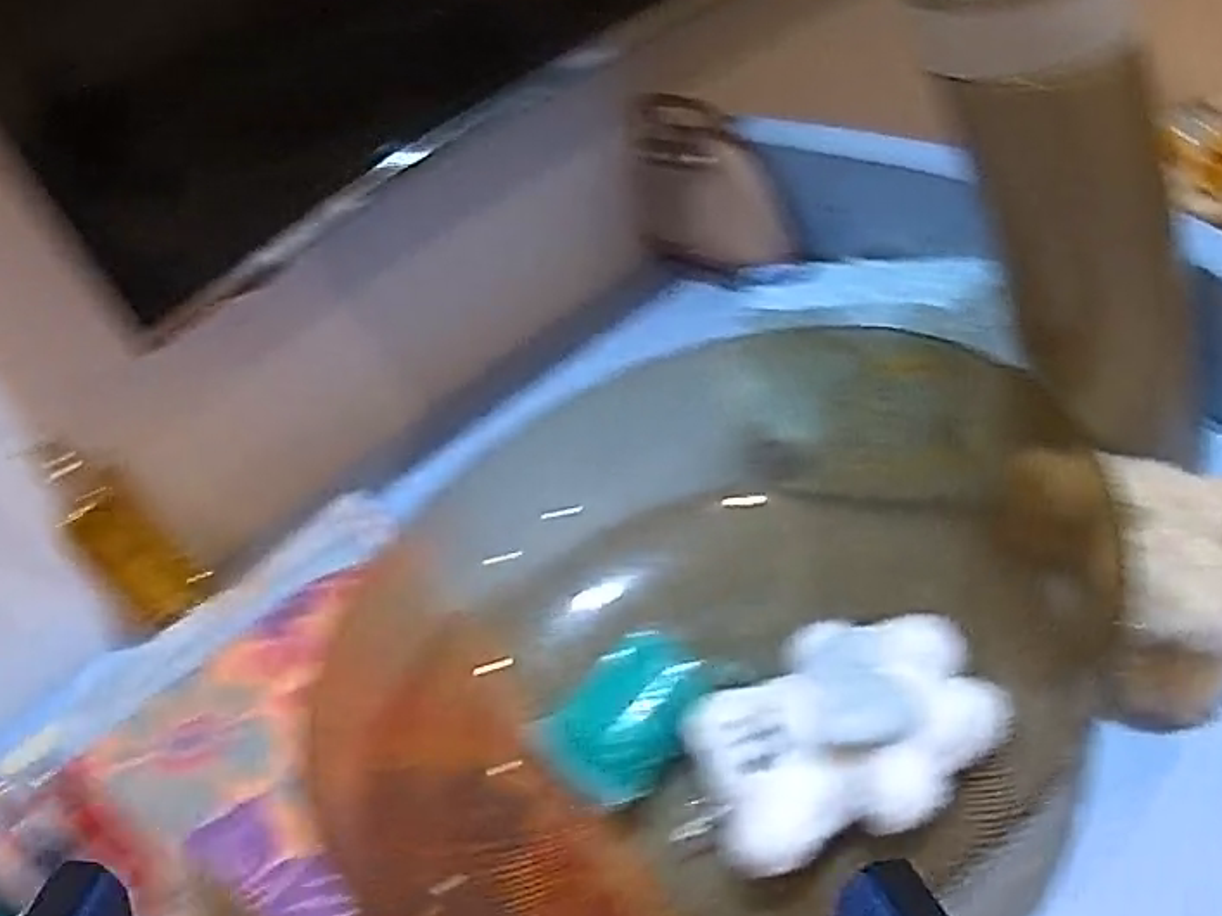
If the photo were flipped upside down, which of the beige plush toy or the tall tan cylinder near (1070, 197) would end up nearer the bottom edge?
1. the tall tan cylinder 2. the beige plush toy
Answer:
1. the tall tan cylinder
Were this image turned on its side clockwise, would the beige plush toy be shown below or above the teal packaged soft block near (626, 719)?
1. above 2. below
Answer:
2. below
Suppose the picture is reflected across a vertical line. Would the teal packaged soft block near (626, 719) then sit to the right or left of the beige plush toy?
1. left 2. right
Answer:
2. right
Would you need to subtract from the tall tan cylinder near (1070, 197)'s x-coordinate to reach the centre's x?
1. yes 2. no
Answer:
1. yes
